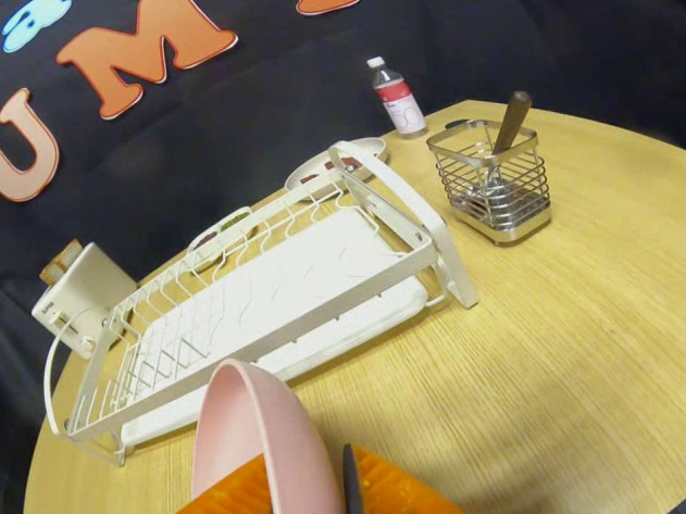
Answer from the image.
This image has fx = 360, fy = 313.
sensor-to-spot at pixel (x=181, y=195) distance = 73 centimeters
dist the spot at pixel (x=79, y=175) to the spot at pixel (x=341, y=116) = 61 centimeters
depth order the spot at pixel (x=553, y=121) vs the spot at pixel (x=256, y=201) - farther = the spot at pixel (x=256, y=201)
